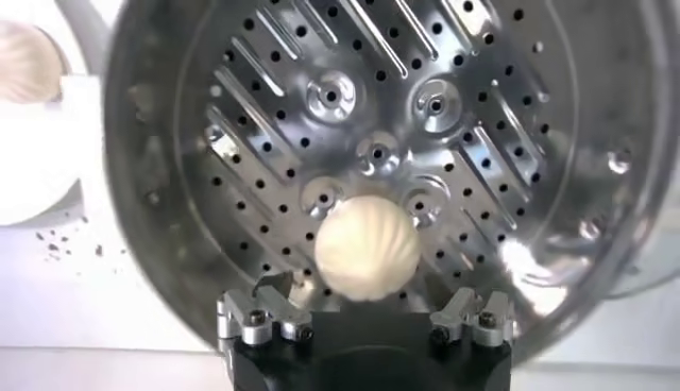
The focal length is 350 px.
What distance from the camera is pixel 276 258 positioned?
0.907 ft

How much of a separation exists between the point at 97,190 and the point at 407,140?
200 millimetres

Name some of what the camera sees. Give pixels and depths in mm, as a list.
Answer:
- perforated metal tray [478,159]: 253 mm

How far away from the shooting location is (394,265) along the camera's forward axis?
9.17 inches

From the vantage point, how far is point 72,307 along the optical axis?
464 millimetres

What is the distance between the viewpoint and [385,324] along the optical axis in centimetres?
15.8

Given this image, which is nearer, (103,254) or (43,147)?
(43,147)

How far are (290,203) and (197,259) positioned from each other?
7.6 centimetres

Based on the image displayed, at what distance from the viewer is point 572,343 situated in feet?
1.663

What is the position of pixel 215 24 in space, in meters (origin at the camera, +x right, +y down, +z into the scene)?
(-0.081, -0.109, 0.218)

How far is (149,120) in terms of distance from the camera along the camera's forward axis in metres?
0.204

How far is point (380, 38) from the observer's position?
0.226m

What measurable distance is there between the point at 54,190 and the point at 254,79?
1.037 feet

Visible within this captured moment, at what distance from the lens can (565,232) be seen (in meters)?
0.243

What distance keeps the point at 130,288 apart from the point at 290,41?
15.91 inches

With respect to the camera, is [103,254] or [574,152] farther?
[103,254]

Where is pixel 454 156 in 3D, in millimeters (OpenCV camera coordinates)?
(80, -29, 252)

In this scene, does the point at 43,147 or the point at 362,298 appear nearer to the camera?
the point at 362,298
